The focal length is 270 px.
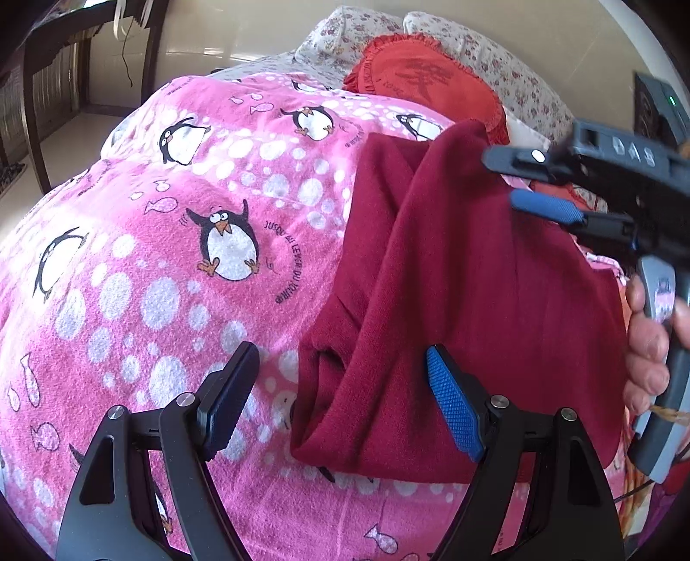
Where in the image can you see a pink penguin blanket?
[151,259]

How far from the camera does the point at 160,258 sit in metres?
0.11

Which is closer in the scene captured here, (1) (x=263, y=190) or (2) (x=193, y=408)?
(2) (x=193, y=408)

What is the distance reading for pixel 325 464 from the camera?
9.5cm

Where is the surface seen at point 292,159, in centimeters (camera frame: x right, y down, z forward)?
(-3.5, -8.9, 17.6)

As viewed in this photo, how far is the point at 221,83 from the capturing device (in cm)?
19.1

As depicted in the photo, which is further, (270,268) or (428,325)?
(270,268)

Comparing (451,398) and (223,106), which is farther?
(223,106)

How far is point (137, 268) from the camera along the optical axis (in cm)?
10.1

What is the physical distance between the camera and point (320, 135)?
18.9cm

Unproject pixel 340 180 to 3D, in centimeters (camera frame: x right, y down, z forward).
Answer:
(-0.1, -7.4, 18.3)

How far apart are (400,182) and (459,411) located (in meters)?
0.12

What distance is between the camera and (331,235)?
170 millimetres

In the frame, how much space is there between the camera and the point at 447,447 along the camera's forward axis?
9.9 cm

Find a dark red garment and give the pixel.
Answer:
(465, 276)

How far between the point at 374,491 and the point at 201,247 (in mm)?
158

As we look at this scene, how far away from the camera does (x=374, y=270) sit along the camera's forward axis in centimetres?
13.4

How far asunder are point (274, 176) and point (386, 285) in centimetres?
11.4

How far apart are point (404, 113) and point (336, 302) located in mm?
231
